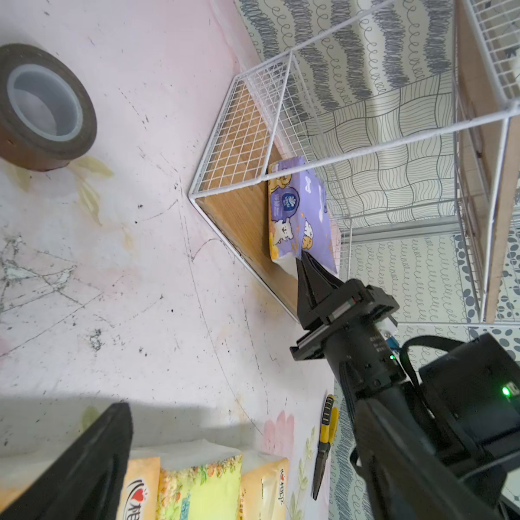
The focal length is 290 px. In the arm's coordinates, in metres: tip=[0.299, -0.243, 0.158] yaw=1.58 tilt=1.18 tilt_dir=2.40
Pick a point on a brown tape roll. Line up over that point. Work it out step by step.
Brown tape roll: pixel (42, 109)
Spot straight below the gripper: (32, 385)
Offset right in the picture ≈ -0.029 m (as if seen from straight overhead; perspective puts the point's pixel right of the landing spot)
Offset up in the picture ≈ 0.145 m
Picture right, in the arm's axes = (cos(yaw), sin(yaw)) = (cos(1.58), sin(1.58)) = (-0.009, 1.000)
Picture up, in the arm's axes = (-sin(yaw), cos(yaw)) = (-1.000, -0.009)
Move = offset right × picture right + offset up × picture up = -0.029 × (-0.009, 1.000) + 0.145 × (-1.000, -0.009) = (-0.145, -0.030) m
Target = tip + move = (0.299, -0.243) + (-0.145, -0.030) = (0.154, -0.273) m
Distance to move = √((-0.145)² + (-0.030)²) = 0.148 m
Already lined up (within 0.02 m)? 0.148 ≥ 0.02, so no
